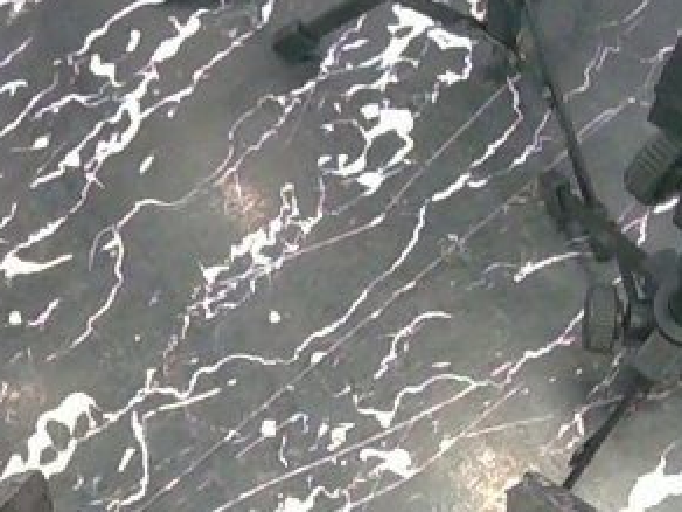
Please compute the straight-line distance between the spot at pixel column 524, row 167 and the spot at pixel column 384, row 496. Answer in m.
Somewhere around 0.152 meters.
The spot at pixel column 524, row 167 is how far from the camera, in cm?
Somewhere near 40.4 centimeters.
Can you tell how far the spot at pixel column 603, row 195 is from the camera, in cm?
I'd estimate 39.2 centimeters.
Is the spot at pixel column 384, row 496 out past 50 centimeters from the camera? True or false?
false
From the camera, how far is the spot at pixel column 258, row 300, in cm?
I'd estimate 40.4 centimeters.
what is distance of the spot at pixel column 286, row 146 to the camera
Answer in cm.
Its depth is about 42.9 centimeters.
